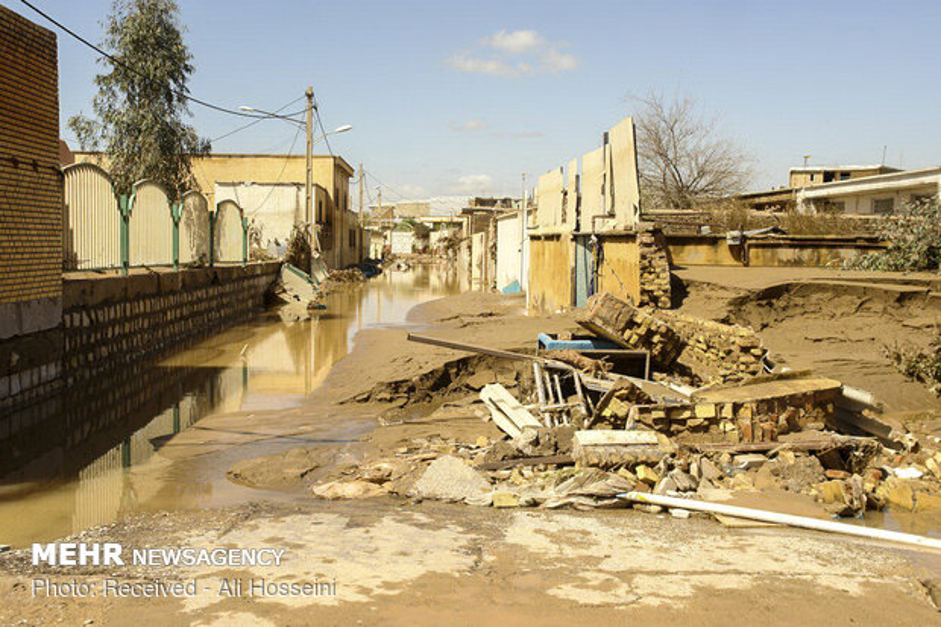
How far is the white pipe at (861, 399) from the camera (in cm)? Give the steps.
Opposite edges: (841, 390), (881, 406)
Actual size ≈ 42.5 cm
Size in the image = sqrt((881 - 841)^2 + (406 - 390)^2) = 43 px
Focal length ≈ 800 px
Depth = focal length * actual size / size in the image = 800 * 42.5 / 43 = 790.7 cm
